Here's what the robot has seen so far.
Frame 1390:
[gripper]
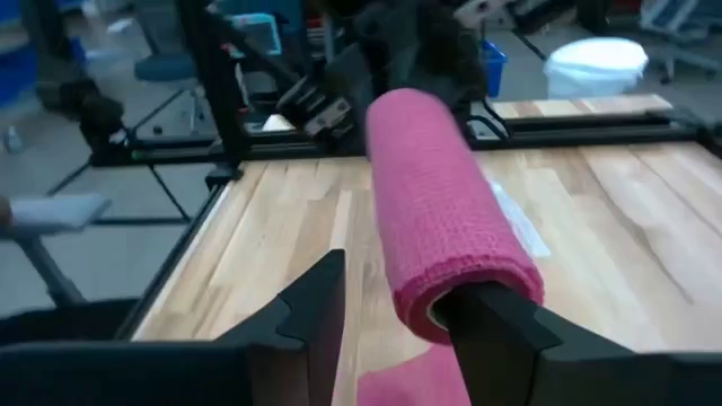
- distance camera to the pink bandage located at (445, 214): 9.4 cm
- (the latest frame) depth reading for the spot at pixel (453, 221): 9.2 cm
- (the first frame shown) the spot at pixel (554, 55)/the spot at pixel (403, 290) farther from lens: the spot at pixel (554, 55)
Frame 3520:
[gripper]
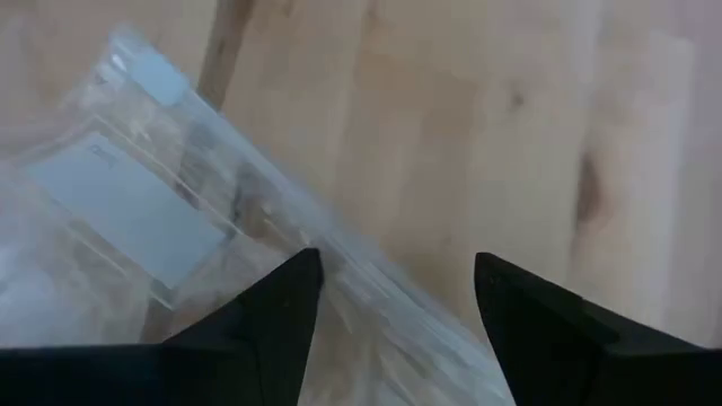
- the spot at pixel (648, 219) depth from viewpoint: 13.6 cm
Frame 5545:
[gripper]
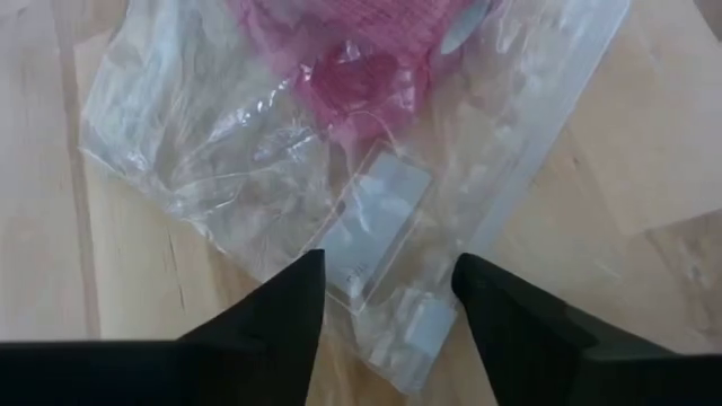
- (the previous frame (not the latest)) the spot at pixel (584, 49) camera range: 13.4 cm
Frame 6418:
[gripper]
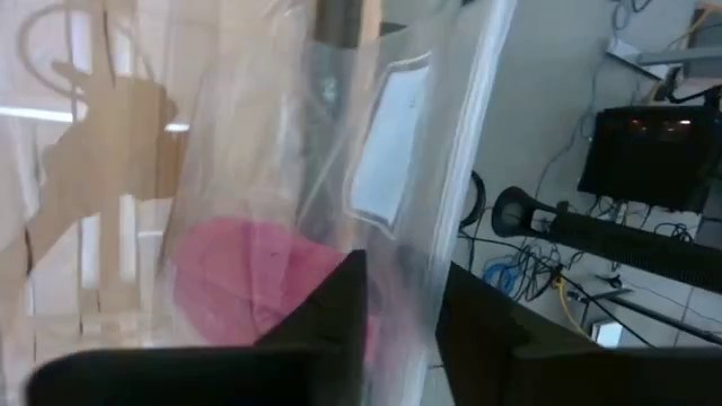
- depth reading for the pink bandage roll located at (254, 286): 17.3 cm
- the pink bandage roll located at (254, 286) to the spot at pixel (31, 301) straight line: 10.2 cm
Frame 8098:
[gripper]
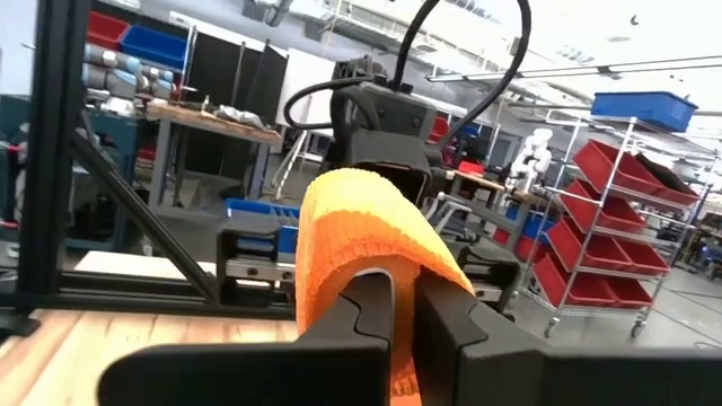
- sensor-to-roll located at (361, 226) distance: 9.3 cm
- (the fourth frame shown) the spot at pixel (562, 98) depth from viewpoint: 174.2 cm
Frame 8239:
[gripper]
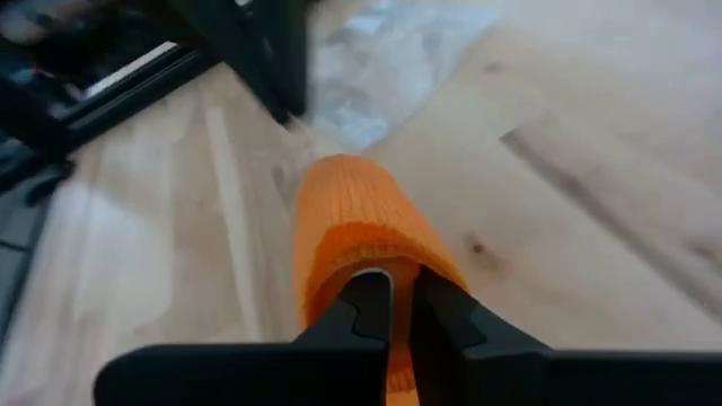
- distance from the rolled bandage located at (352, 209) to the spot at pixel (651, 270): 12.7 cm
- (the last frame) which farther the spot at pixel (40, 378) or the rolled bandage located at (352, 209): the spot at pixel (40, 378)
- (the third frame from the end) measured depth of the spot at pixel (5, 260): 15.9 cm
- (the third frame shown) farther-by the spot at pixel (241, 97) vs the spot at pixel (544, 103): 2.4 cm
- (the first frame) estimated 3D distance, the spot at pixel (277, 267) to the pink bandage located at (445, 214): 35.2 cm
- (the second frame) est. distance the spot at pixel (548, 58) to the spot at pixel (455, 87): 3.9 cm
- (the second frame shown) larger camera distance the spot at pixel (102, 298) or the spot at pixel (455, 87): the spot at pixel (455, 87)
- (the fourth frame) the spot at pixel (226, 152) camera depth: 19.6 cm
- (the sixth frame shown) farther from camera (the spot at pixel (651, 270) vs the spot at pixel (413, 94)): the spot at pixel (413, 94)
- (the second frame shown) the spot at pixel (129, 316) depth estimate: 9.8 cm
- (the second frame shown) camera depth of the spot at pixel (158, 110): 10.2 cm
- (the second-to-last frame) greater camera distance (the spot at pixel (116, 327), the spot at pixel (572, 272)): the spot at pixel (572, 272)
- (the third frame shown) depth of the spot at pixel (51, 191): 14.5 cm
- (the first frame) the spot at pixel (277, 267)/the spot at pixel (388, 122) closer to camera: the spot at pixel (388, 122)
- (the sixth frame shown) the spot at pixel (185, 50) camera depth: 43.4 cm
